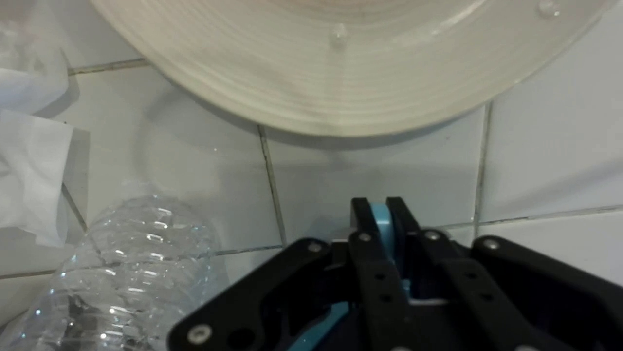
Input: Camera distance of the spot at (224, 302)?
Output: Approximately 9.4 centimeters.
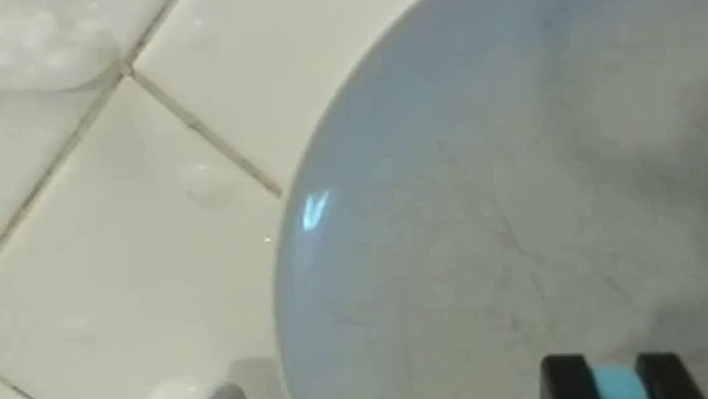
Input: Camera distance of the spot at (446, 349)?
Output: Approximately 27.2 centimeters.
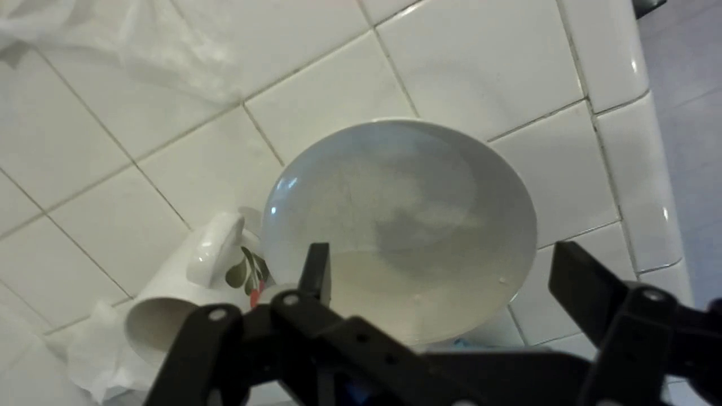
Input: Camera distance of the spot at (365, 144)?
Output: Approximately 30.7 centimeters.
